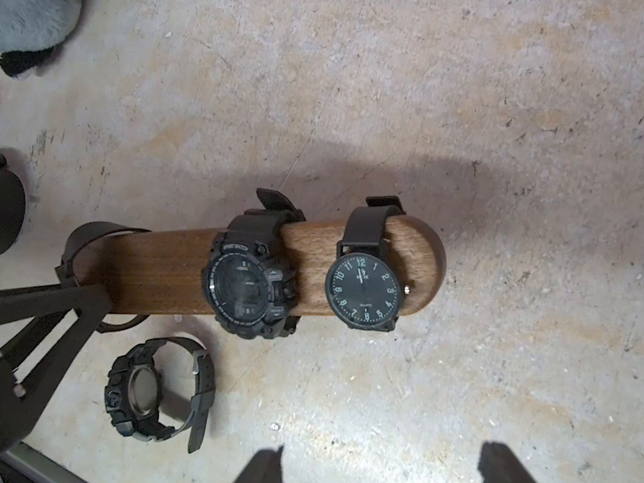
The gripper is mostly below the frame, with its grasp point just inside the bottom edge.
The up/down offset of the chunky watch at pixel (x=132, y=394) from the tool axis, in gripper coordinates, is 13.4 cm down.
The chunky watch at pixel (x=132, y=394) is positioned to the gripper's left.
